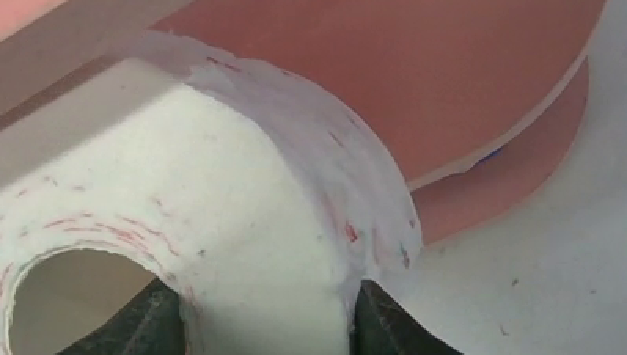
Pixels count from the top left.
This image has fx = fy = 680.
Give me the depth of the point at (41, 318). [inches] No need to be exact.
It's roughly 6 inches from the lens.

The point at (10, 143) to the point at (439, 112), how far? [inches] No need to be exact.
They're about 6 inches apart.

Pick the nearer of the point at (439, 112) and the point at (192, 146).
It's the point at (192, 146).

